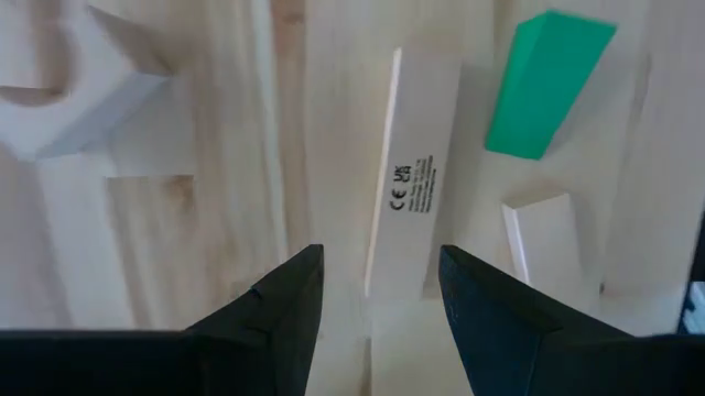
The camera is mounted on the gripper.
Counting sideways only, which of the green block at (546, 81) or the plain wood bar at (410, 209) sits farther from the right side of the frame?
the plain wood bar
To keep clear of the green block at (546, 81), which way should the gripper head, left or right, from the camera's view?
left
